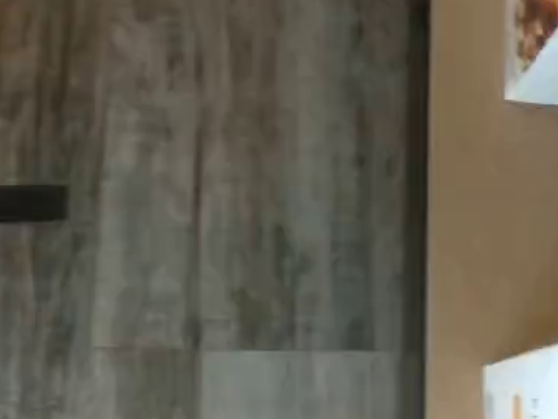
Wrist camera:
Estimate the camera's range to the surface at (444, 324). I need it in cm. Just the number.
38.0

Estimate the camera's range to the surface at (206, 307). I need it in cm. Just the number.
45.5

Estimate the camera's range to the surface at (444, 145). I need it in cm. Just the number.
39.7

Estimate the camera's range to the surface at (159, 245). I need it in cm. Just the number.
46.2

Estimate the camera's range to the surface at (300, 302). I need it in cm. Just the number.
45.5

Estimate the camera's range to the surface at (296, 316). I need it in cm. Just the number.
45.3

